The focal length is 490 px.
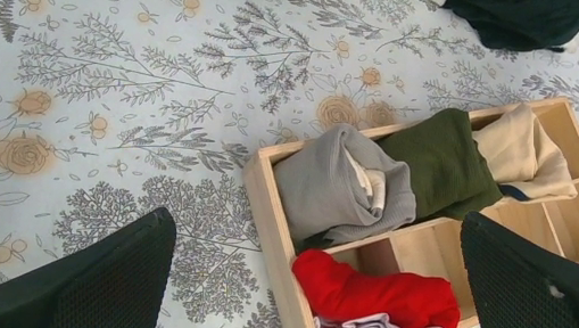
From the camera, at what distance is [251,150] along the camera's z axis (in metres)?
0.393

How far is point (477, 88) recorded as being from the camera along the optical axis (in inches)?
18.99

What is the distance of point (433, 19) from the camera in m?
0.492

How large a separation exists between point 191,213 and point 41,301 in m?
0.283

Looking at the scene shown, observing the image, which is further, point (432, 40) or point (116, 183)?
point (432, 40)

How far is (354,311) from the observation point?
0.306 metres

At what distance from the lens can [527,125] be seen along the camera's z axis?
37.6 centimetres

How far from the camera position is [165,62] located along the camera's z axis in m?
0.394

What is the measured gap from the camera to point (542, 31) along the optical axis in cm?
46.3

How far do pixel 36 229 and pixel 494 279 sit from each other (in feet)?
1.002

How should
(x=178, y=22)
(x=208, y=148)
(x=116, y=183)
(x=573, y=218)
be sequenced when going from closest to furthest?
(x=116, y=183)
(x=208, y=148)
(x=178, y=22)
(x=573, y=218)

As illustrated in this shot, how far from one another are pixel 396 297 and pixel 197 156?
18.0 cm

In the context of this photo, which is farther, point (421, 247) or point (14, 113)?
point (421, 247)

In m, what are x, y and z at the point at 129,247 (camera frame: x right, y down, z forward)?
(-0.037, 0.019, 0.117)

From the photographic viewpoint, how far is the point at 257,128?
0.400m

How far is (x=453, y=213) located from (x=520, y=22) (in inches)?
8.87

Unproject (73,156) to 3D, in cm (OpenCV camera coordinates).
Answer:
(-15.1, -0.5, 35.3)

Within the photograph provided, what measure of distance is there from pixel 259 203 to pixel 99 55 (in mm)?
167

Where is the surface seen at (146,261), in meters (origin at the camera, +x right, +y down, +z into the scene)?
(-0.036, 0.025, 0.128)

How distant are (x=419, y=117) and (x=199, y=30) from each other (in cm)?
21.1

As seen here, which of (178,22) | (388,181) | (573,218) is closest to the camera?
(388,181)

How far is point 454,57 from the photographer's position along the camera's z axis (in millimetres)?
485

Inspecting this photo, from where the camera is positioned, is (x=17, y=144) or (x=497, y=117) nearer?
(x=17, y=144)
